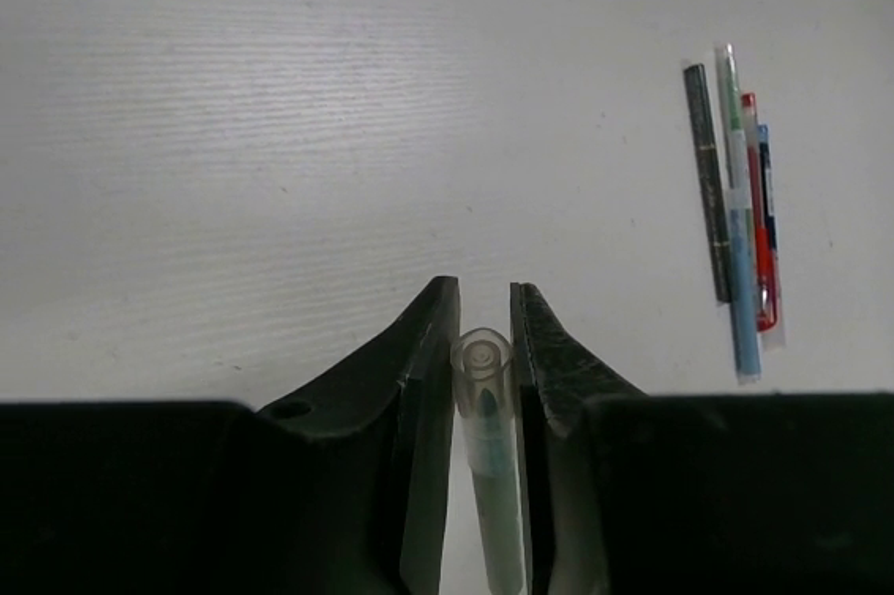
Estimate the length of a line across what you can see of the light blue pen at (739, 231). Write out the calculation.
True size ≈ 20.9 cm
Edge pixels: (727, 44), (750, 381)
Apparent size = √((750 − 727)² + (381 − 44)²) = 338 px
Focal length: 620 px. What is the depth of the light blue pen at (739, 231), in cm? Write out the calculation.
Distance = focal length × true size ÷ apparent size = 620 × 20.9 ÷ 338 = 38.3 cm
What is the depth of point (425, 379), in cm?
8.7
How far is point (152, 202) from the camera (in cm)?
21.1
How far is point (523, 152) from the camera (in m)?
0.29
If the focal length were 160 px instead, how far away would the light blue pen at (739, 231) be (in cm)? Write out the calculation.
Distance = focal length × true size ÷ apparent size = 160 × 20.9 ÷ 338 = 9.9 cm
